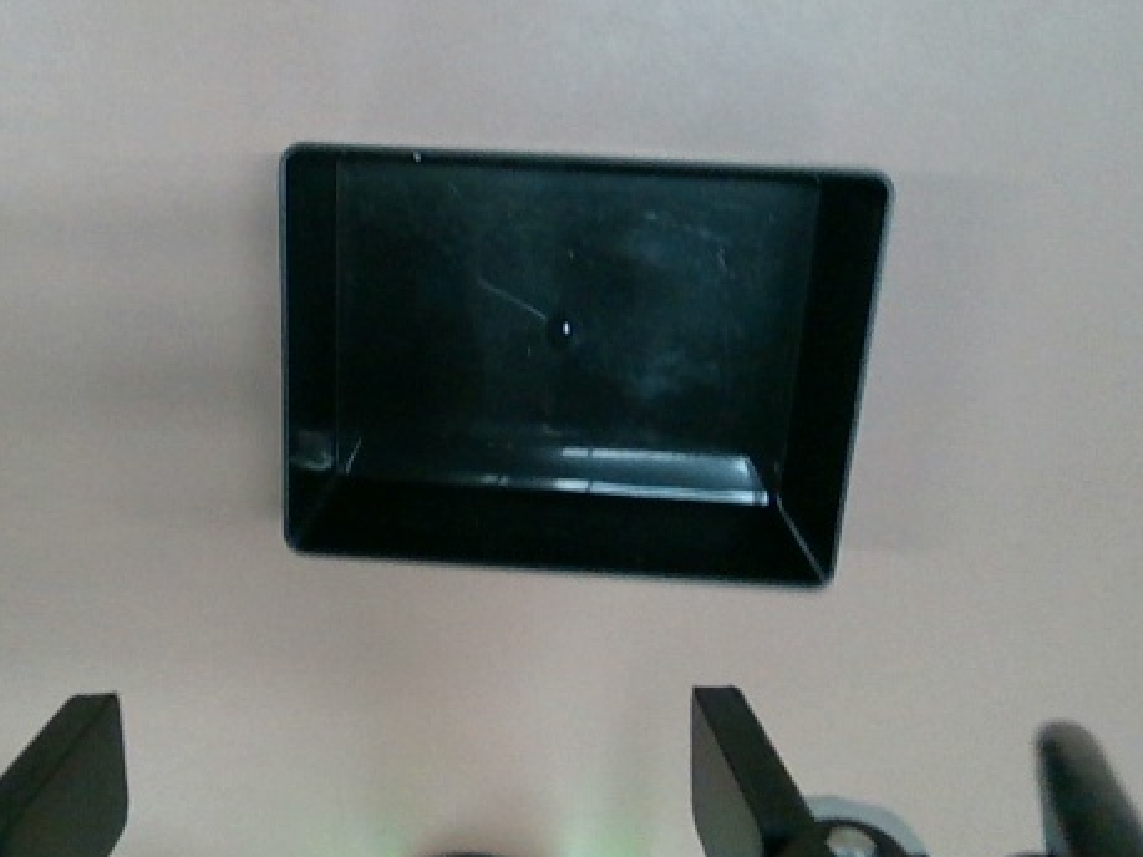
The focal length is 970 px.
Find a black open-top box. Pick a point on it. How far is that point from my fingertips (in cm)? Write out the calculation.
Where the fingertips would meet: pixel (408, 703), depth ≈ 16.4 cm
Black open-top box: pixel (561, 362), depth ≈ 63.8 cm
Forward = object depth - fingertip depth = 63.8 - 16.4 = 47.4 cm
Right of the fingertips ≈ 7.0 cm
Down from the fingertips ≈ -5.3 cm
Total distance = √(forward² + right² + down²) = √(47.4² + 7.0² + (-5.3)²) = 48.2 cm
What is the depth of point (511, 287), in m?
0.626
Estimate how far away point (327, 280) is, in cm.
61.8
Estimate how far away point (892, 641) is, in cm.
67.0
